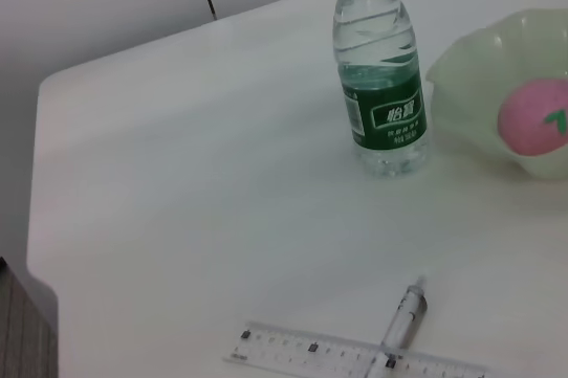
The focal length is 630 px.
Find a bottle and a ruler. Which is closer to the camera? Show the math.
Bottle: at (373, 34), depth ~ 43.7 cm
Ruler: at (367, 369), depth ~ 34.7 cm
Depths: 34.7 < 43.7
Closer to the camera: ruler
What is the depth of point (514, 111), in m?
0.456
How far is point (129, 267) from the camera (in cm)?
46.9
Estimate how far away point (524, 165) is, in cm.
43.5
